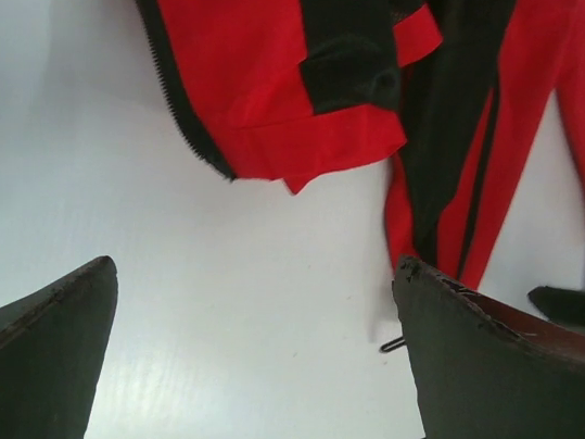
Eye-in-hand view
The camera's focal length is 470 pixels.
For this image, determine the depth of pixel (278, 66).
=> It's about 18.3 cm away.
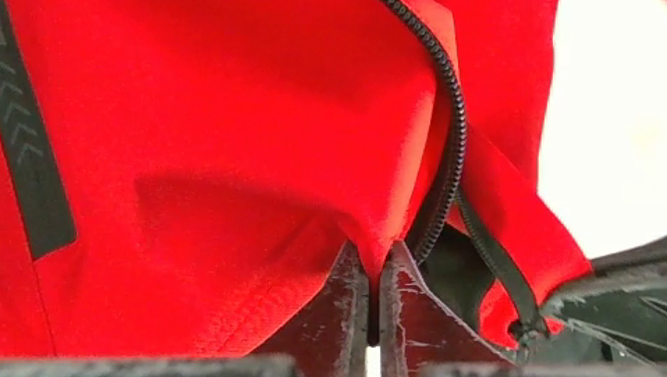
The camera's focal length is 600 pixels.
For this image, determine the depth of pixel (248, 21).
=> It's about 18.4 cm away.
